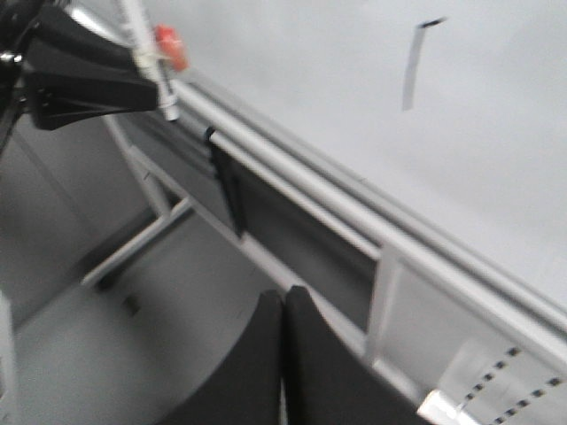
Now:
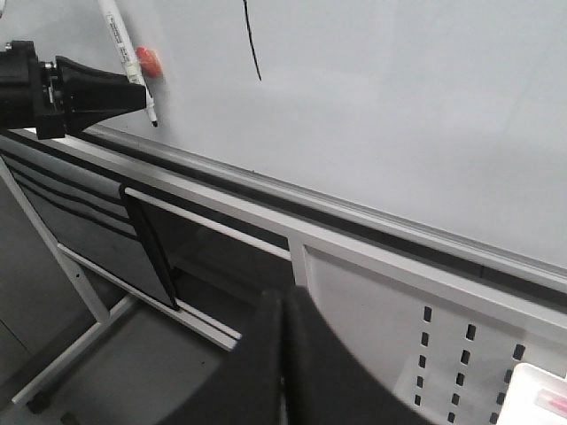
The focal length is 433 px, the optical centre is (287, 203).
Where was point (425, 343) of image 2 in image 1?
[499, 368]
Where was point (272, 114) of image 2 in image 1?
[404, 142]
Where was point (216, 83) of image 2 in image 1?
[346, 91]
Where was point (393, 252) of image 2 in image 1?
[497, 294]
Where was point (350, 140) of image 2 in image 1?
[493, 198]
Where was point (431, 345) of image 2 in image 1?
[505, 372]
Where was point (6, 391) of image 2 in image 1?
[76, 267]
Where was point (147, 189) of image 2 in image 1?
[235, 144]
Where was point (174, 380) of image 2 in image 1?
[223, 283]
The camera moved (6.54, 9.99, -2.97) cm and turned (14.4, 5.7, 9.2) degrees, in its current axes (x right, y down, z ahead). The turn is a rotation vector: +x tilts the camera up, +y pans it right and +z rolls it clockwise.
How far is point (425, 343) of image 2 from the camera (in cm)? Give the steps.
Same point in image 1: (499, 368)
Lens distortion: small
With the camera's turn undone = (499, 368) rotated by (-14.4, -5.7, -9.2) degrees = (505, 458)
Shift in y = 458 - 343 = 115 px
Pixels from centre = 458 - 203 = 255 px
Depth = (focal length · move down - pixels from centre · move ahead) / shift = (433 · 9.99 - 255 · (-2.97)) / 115 = (4325.67 - (-757.35)) / 115 = 5083.02 / 115 = 44.2 cm
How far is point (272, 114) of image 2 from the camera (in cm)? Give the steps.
Same point in image 1: (404, 142)
Lens distortion: small
With the camera's turn undone = (404, 142) rotated by (-14.4, -5.7, -9.2) degrees = (356, 237)
Shift in y = 237 - 114 = 123 px
Pixels from centre = 237 - 203 = 34 px
Depth = (focal length · move down - pixels from centre · move ahead) / shift = (433 · 9.99 - 34 · (-2.97)) / 123 = (4325.67 - (-100.98)) / 123 = 4426.65 / 123 = 36.0 cm
